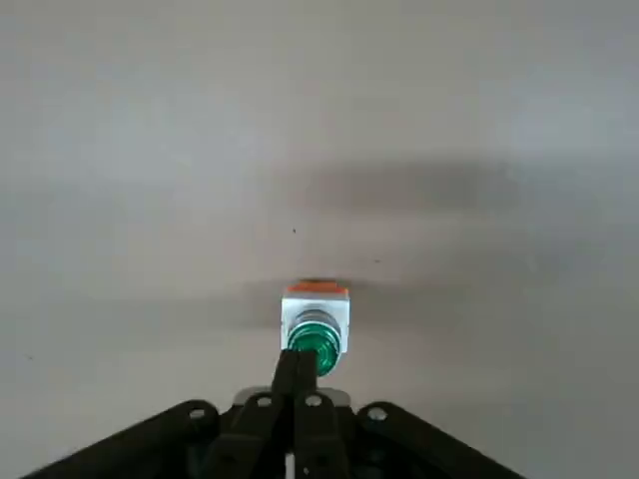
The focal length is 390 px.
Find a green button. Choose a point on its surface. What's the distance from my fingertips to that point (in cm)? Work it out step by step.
Where the fingertips would meet: pixel (300, 370), depth ≈ 15.6 cm
Green button: pixel (312, 336), depth ≈ 18.5 cm
Ahead = object depth - fingertip depth = 18.5 - 15.6 = 2.9 cm
Right of the fingertips ≈ 0.4 cm
Down from the fingertips ≈ -0.7 cm
Distance = √(ahead² + right² + down²) = √(2.9² + 0.4² + (-0.7)²) = 3.0 cm
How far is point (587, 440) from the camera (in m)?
0.273
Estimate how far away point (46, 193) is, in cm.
24.2
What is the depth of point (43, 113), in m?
0.232
